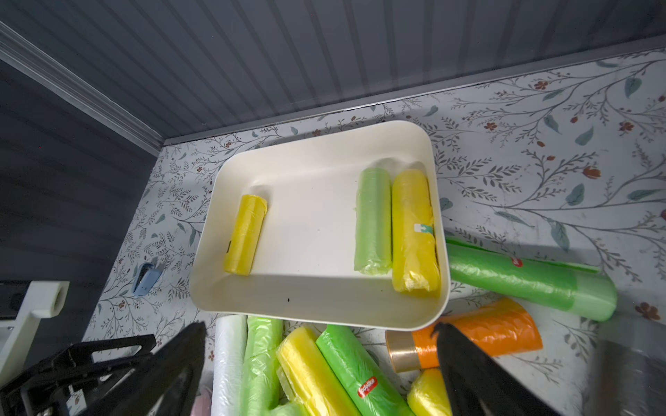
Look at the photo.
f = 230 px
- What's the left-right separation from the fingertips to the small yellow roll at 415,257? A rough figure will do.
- 111 mm right
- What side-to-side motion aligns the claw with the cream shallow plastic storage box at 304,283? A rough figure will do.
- 32 mm left
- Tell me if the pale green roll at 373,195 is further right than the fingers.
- Yes
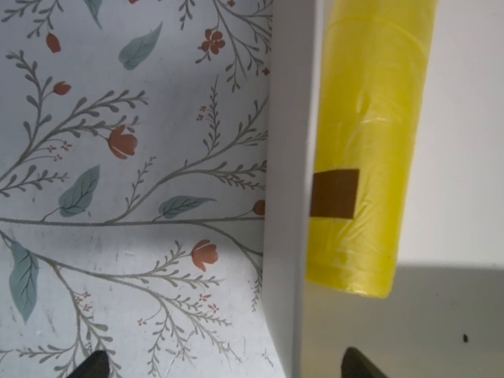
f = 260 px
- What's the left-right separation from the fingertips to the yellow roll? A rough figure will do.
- 65 mm right
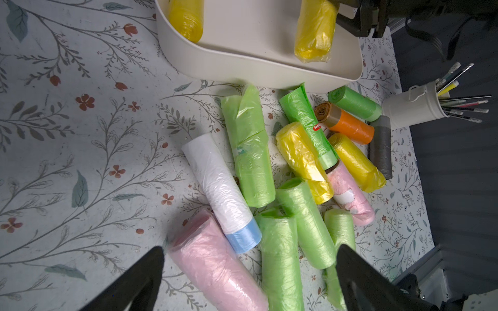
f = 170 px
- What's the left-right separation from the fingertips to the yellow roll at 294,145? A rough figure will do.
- 73 mm right
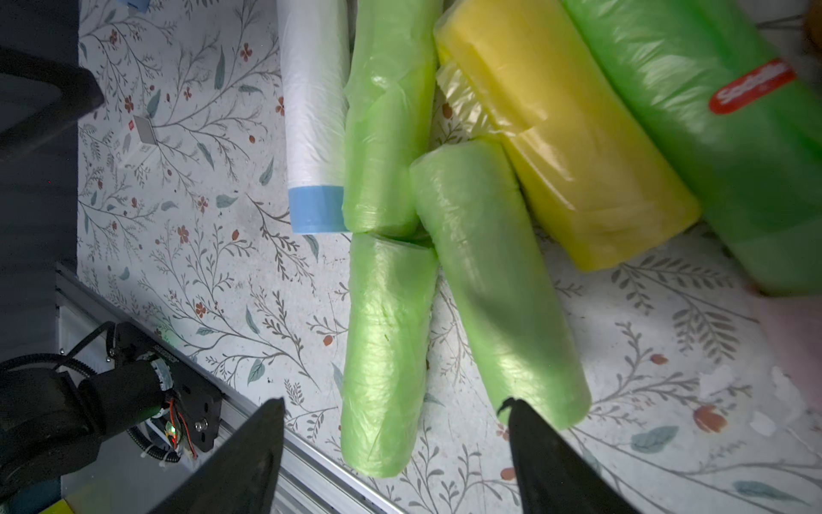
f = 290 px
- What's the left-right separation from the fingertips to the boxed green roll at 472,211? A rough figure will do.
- 34 mm right
